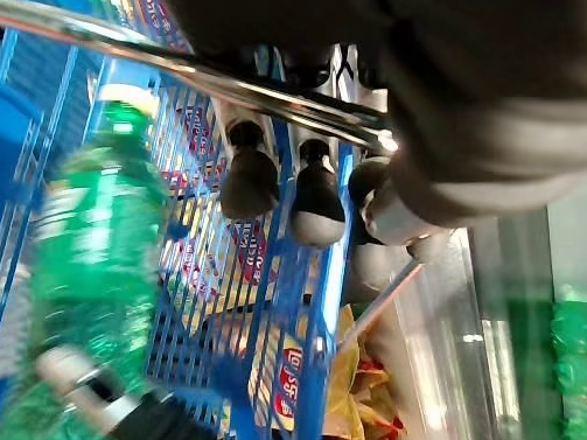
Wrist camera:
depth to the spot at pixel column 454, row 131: 6.0 cm
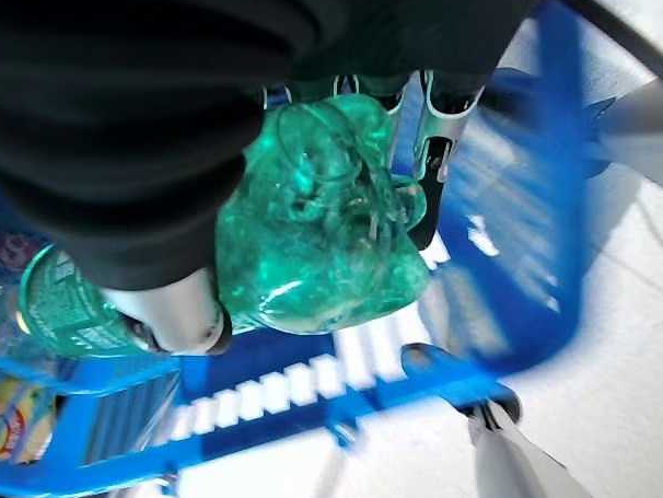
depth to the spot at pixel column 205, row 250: 7.3 cm
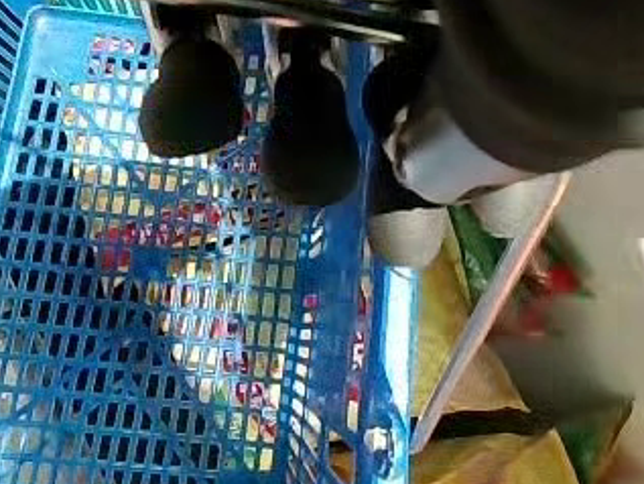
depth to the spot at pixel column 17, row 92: 43.3 cm
